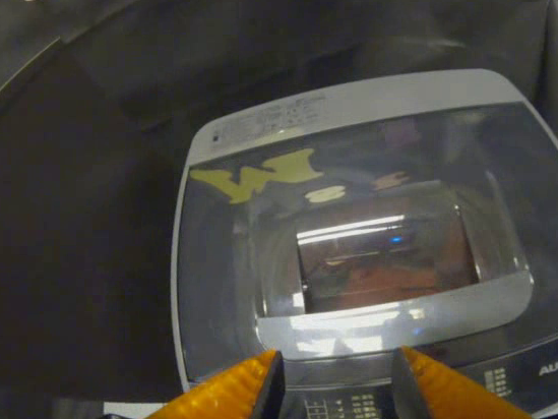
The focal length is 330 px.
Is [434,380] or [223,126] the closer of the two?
[434,380]

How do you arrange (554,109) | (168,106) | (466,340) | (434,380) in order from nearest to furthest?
1. (434,380)
2. (466,340)
3. (554,109)
4. (168,106)

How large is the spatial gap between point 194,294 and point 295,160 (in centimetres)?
15.7

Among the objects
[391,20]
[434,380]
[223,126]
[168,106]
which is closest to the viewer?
[434,380]

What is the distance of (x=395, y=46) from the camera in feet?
2.07

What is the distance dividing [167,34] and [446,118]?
559mm

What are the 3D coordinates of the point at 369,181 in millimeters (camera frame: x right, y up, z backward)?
(71, 26, -254)

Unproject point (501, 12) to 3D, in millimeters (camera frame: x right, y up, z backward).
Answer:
(390, 453, -402)

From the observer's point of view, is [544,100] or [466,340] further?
[544,100]

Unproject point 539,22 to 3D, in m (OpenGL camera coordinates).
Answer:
(0.441, 0.416, -0.352)

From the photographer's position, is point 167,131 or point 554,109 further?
point 167,131

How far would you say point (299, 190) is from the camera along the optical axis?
0.891 ft

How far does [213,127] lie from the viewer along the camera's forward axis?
0.34 metres

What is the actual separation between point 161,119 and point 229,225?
59.5cm

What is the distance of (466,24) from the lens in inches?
19.25

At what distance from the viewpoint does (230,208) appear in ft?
0.95

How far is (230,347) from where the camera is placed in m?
0.23

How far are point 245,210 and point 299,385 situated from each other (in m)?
0.17

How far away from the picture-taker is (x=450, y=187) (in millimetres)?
230

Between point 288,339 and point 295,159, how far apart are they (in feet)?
0.56

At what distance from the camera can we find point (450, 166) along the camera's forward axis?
0.24 metres

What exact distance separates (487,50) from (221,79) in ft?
1.92

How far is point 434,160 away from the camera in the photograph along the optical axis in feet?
0.79
